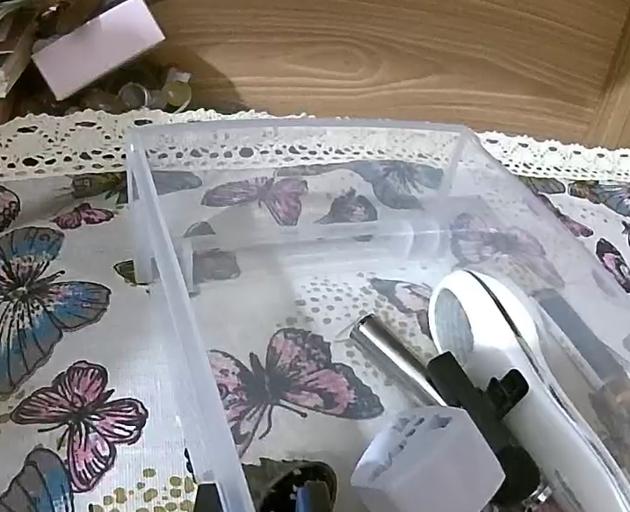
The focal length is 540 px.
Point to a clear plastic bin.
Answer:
(178, 272)

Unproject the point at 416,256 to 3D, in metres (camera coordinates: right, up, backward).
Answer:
(0.054, 0.001, -0.286)

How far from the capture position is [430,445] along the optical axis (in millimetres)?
146

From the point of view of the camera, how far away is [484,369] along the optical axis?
202 mm

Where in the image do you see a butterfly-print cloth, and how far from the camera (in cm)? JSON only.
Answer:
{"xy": [20, 360], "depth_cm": 19.3}

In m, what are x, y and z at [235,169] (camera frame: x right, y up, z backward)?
(-0.033, 0.037, -0.227)

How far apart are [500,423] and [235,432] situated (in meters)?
0.097

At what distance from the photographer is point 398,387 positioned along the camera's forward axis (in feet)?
0.710

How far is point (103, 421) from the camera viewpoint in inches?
7.01

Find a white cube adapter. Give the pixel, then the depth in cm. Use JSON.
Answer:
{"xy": [429, 479], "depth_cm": 14.1}

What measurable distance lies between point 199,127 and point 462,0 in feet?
1.006

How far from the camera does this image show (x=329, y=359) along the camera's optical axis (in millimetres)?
223

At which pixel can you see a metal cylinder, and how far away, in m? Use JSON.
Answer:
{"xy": [385, 351], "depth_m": 0.225}

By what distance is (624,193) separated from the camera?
0.418m

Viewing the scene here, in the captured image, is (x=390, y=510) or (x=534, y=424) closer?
(x=390, y=510)

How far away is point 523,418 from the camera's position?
0.614 ft

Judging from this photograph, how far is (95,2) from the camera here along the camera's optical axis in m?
0.268

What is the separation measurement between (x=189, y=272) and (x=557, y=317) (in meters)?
0.165

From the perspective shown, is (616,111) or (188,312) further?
(616,111)

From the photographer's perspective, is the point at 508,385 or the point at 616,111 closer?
the point at 508,385

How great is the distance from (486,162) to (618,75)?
351 mm
